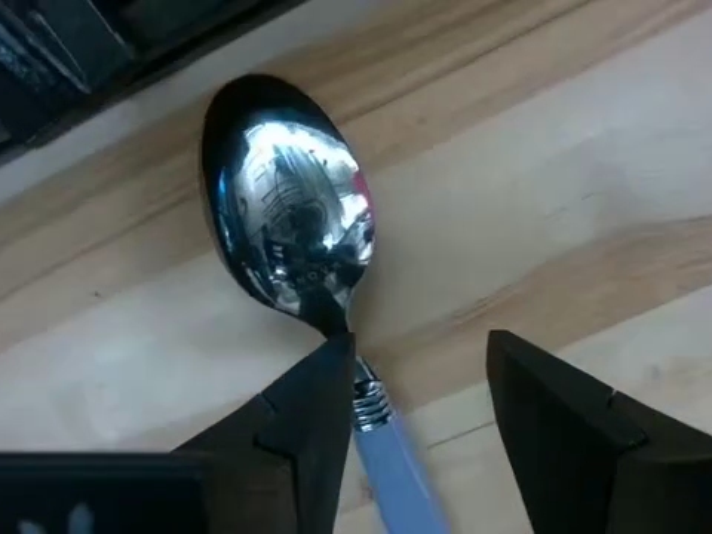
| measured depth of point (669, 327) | 107 mm |
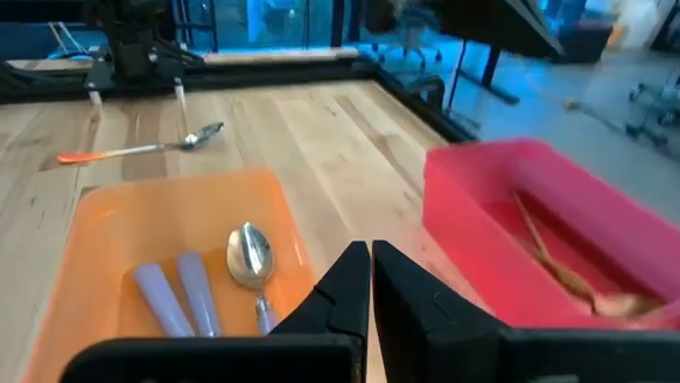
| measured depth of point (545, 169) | 350 mm |
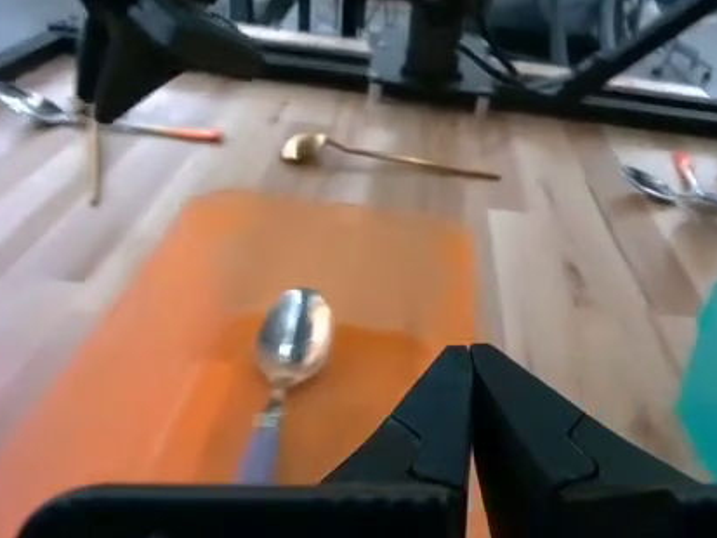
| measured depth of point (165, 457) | 231 mm |
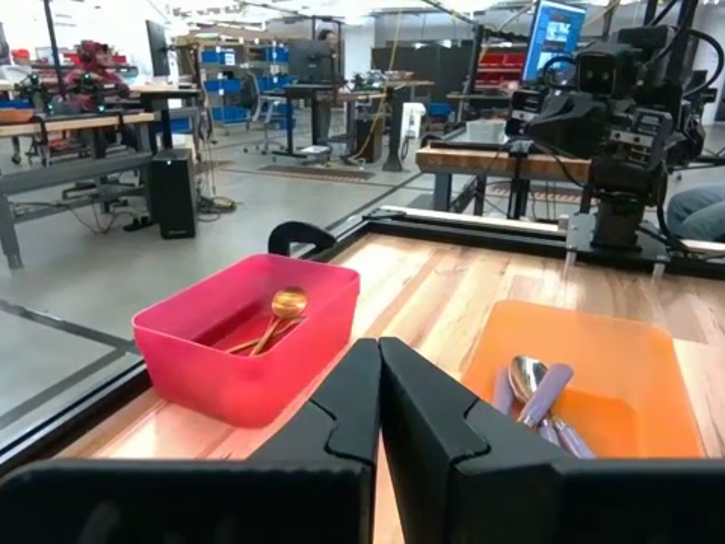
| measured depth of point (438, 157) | 1791 mm |
